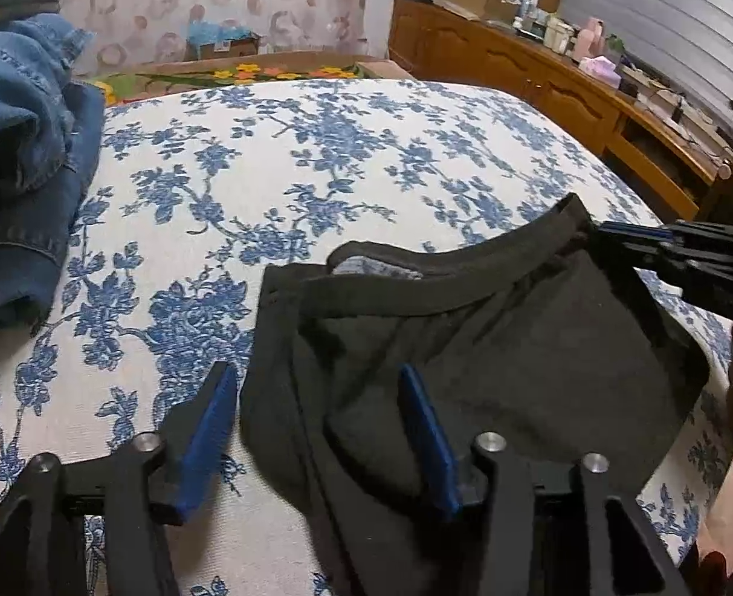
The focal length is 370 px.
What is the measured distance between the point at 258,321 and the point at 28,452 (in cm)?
11.1

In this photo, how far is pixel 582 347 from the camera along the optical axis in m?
0.168

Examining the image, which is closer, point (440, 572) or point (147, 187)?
point (440, 572)

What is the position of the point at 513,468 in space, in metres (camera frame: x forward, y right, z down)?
(0.070, 0.032, 0.036)

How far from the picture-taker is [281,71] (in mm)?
1048

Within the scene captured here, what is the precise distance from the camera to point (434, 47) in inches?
62.59

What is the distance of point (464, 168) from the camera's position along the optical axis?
0.262m

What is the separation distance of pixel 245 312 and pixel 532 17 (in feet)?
6.548

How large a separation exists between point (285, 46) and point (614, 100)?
5.266 feet

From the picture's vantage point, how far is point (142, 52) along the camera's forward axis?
131.0 cm

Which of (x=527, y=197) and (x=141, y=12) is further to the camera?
(x=141, y=12)

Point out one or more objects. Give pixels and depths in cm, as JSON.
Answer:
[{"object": "wooden sideboard", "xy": [558, 86], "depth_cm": 111.4}]

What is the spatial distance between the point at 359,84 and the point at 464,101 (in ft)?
0.391

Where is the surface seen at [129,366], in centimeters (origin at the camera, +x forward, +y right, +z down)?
(12.3, -9.1, 2.8)

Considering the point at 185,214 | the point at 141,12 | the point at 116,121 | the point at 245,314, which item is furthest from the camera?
the point at 141,12

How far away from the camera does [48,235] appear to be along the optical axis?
12.4 centimetres

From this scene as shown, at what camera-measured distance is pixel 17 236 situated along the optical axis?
0.107 m

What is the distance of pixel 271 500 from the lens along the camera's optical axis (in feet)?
0.350
